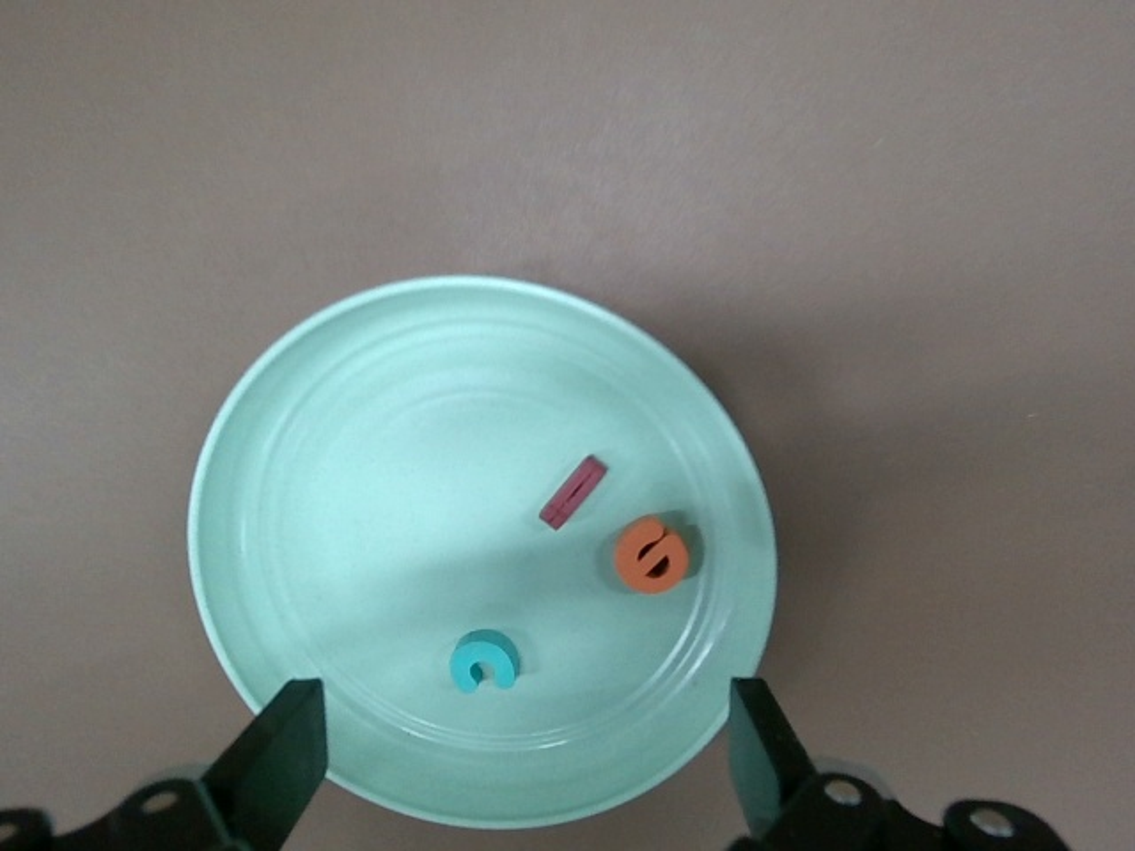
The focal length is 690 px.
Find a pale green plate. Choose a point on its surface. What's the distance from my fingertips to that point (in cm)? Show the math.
Where the fingertips would meet: pixel (529, 693), depth ≈ 16.4 cm
Pale green plate: pixel (318, 445), depth ≈ 23.8 cm
Forward = object depth - fingertip depth = 23.8 - 16.4 = 7.4 cm
Right of the fingertips ≈ -7.8 cm
Down from the fingertips ≈ -5.8 cm
Distance = √(forward² + right² + down²) = √(7.4² + (-7.8)² + (-5.8)²) = 12.2 cm
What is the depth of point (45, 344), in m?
0.25
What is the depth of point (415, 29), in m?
0.22
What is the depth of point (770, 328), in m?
0.23
